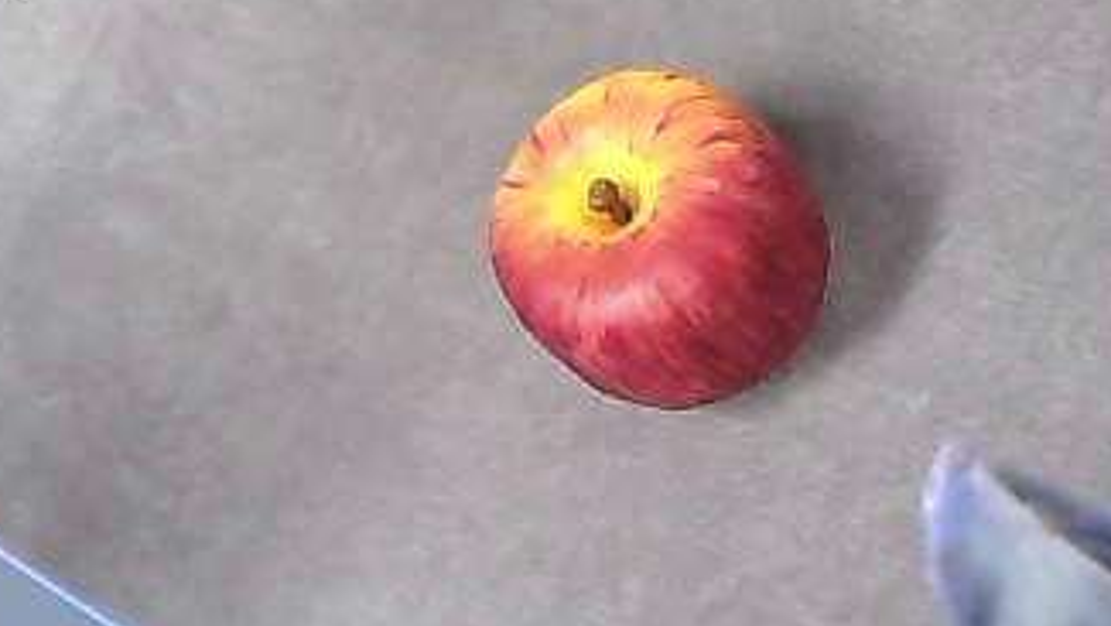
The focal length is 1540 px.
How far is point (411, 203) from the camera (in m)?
0.422
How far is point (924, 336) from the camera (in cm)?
35.2
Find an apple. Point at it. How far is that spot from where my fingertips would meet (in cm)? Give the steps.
Where the fingertips would meet: pixel (412, 487), depth ≈ 13.4 cm
Apple: pixel (661, 241), depth ≈ 31.7 cm
Forward = object depth - fingertip depth = 31.7 - 13.4 = 18.3 cm
Right of the fingertips ≈ 5.1 cm
Down from the fingertips ≈ -1.5 cm
Distance = √(forward² + right² + down²) = √(18.3² + 5.1² + (-1.5)²) = 19.1 cm
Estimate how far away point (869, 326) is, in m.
0.358
